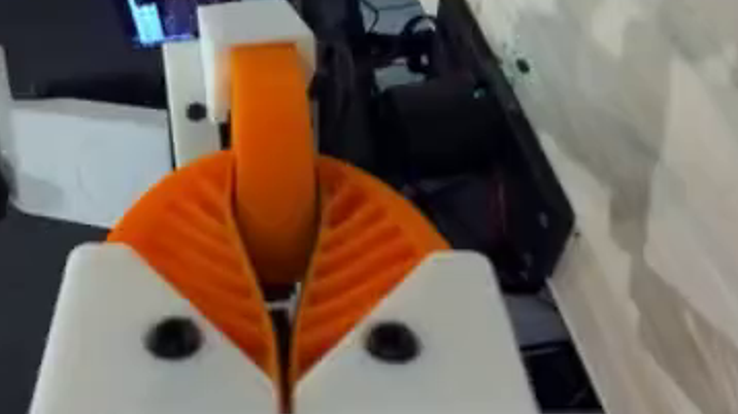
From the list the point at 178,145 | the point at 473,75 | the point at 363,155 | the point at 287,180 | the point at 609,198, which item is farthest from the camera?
the point at 473,75

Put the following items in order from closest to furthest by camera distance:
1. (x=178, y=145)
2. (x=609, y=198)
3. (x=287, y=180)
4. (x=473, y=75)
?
(x=287, y=180), (x=178, y=145), (x=609, y=198), (x=473, y=75)

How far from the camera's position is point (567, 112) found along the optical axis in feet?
1.32

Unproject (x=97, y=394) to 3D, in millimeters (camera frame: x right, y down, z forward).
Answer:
(-46, 32, 127)

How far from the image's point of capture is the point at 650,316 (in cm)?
36.7

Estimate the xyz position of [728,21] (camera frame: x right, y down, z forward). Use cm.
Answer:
(12.2, -6.4, 27.2)

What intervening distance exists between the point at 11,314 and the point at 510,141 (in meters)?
2.47

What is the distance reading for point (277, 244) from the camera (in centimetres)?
17.6

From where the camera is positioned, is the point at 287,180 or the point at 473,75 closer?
the point at 287,180

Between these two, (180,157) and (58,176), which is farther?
(58,176)

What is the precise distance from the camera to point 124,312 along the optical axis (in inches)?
5.66

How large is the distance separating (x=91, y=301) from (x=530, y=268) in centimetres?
36.5

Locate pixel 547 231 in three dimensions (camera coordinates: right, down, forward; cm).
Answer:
(9.7, 1.3, 44.1)

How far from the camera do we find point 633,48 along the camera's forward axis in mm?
331

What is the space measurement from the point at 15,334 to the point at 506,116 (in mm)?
2437

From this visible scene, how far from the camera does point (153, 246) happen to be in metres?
0.16

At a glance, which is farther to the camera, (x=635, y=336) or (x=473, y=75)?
(x=473, y=75)

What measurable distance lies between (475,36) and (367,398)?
1.298 feet

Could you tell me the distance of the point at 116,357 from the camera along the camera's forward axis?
134mm

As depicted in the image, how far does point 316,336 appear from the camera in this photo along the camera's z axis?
0.15 m

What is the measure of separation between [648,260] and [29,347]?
2492mm

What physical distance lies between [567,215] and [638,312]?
65 millimetres

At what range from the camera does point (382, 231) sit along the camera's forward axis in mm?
170
